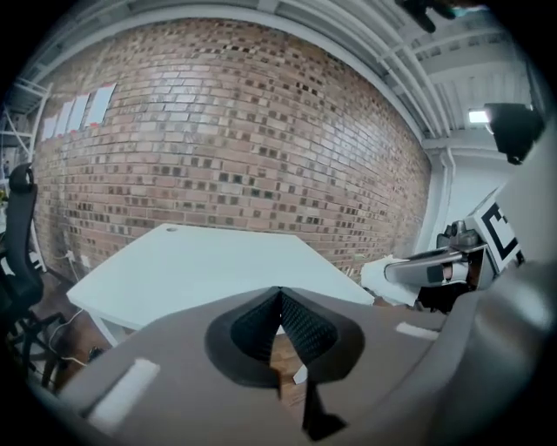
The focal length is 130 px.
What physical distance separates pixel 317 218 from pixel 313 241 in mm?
179

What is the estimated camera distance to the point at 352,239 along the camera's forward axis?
3.568 feet

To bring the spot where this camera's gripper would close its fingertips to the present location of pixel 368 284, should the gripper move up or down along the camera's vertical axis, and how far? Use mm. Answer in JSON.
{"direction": "down", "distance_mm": 34}

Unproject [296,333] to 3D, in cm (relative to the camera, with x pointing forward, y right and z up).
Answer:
(7.9, 1.4, -8.2)

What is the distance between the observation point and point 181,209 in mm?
620

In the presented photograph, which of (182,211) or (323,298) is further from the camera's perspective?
(182,211)

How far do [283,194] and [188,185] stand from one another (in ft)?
1.773

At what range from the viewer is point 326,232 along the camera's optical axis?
3.158ft

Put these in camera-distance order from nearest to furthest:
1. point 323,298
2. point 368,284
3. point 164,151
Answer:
1. point 323,298
2. point 368,284
3. point 164,151

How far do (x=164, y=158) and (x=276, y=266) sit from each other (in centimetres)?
77.5

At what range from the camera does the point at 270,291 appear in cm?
9.8

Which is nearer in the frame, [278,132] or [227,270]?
[227,270]

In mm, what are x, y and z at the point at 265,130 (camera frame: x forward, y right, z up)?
(657, -71, 526)

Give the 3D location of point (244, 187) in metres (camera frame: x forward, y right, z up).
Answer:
(0.704, -0.186, 0.193)

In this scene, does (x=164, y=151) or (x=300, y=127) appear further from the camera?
(x=300, y=127)

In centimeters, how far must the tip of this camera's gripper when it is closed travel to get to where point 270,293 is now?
2.1

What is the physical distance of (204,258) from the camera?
388 mm

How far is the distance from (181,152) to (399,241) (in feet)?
8.296

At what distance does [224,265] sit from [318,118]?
1.017m

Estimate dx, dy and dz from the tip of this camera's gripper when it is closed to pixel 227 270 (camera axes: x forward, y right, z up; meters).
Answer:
(0.245, -0.153, -0.088)

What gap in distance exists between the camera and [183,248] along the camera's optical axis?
15.98 inches

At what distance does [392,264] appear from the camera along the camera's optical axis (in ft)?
0.457

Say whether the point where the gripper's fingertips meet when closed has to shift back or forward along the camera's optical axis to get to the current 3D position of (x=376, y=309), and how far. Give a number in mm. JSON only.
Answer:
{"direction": "back", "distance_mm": 50}

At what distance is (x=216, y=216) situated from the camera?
693 millimetres

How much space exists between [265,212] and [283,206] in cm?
11.5

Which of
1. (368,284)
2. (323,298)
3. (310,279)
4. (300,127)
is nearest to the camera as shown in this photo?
(323,298)

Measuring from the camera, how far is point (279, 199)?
2.581 ft
